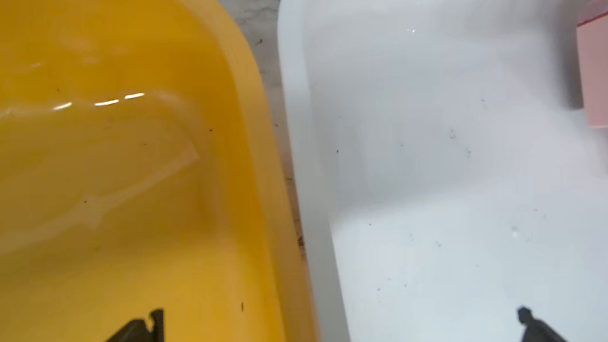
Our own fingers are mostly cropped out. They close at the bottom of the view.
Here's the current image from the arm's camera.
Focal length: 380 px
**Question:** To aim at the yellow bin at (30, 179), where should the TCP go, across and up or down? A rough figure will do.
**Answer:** 12 centimeters to the left and 0 centimeters up, roughly.

